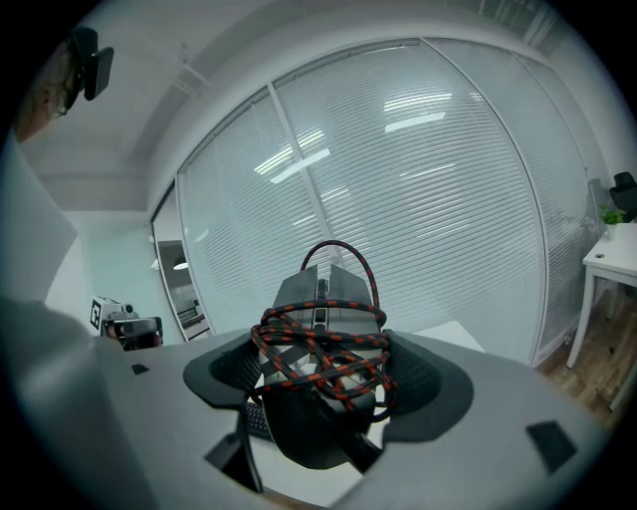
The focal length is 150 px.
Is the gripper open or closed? The gripper is at least partly open, with its two jaws apart.
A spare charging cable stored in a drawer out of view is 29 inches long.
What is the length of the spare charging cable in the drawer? 29 inches
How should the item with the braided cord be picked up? Grip its body gently, without snagging the cord
The mouse @ (320, 334) vs the spot at (206, 316): is the first one farther from the camera? no
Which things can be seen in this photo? A cord-wrapped computer mouse, gripper jaws, window blinds, a white table, a green plant
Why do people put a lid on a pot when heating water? A lid traps heat, so the water boils sooner.
